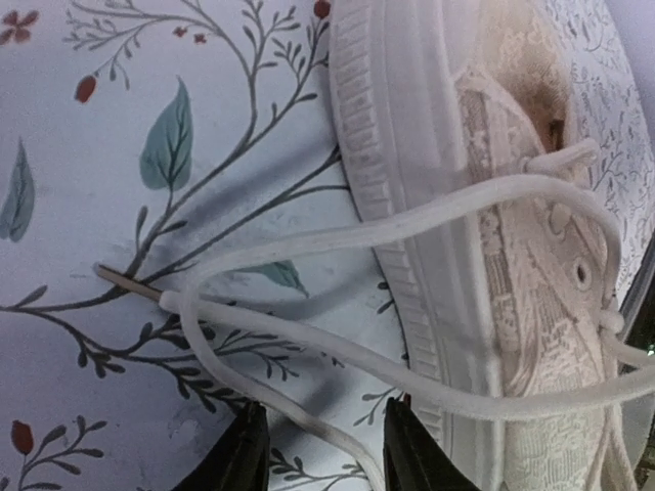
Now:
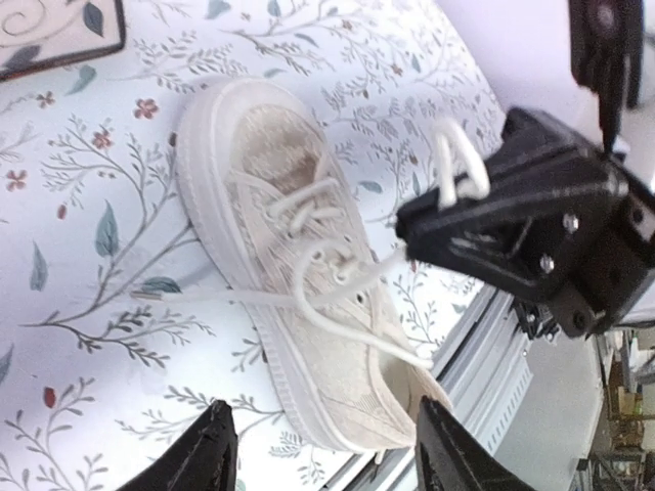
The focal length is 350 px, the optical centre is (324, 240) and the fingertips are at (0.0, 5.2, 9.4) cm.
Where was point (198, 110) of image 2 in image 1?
out of view
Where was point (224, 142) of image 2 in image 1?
[463, 12]
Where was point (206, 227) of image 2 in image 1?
[382, 166]
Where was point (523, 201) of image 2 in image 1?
out of view
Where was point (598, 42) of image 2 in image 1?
out of view
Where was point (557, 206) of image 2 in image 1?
out of view
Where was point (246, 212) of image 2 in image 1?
[496, 155]
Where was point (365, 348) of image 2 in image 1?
[600, 438]
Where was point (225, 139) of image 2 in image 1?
[465, 7]
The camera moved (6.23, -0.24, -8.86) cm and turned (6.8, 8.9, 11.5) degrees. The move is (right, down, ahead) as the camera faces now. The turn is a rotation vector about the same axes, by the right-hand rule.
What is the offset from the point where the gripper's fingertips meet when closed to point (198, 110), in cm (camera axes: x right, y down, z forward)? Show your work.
In image 1: out of view, so can't triangulate
Depth ≈ 17.4 cm
Right of the camera ≈ -6.9 cm
Down from the camera ≈ -7.1 cm
From the fingertips = (right, down, depth) − fingertips = (-6.9, -7.1, 17.4) − (0.0, 5.2, 9.4) = (-6.9, -12.3, 8.0) cm
Would closing now pinch that exact spot? no
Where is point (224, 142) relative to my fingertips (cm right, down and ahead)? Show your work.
In image 1: (463, 12)
Lens distortion: too large to triangulate
Depth ≈ 16.8 cm
Right of the camera ≈ -5.1 cm
Down from the camera ≈ -5.0 cm
From the fingertips = (right, down, depth) − fingertips = (-5.1, -5.0, 16.8) − (0.0, 5.2, 9.4) = (-5.1, -10.2, 7.4) cm
Would closing now pinch that exact spot? no
